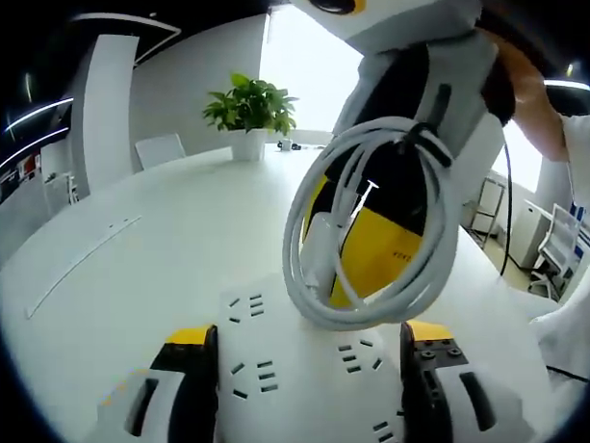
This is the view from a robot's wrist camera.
<question>Point (298, 377) vs point (178, 325): is the first one nearer the camera?
A) Yes
B) No</question>
<answer>A)</answer>
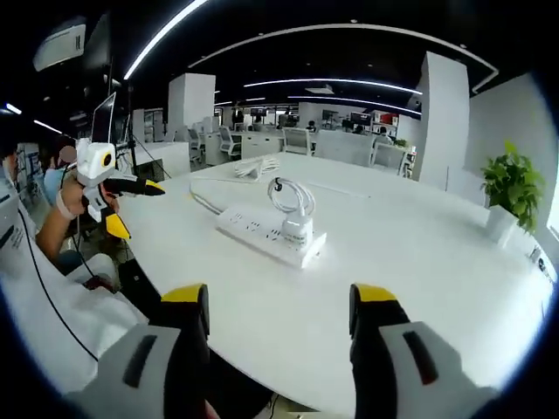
<question>Point (251, 85) vs point (196, 59): is the first one nearer the camera?
A) No
B) Yes</question>
<answer>A)</answer>
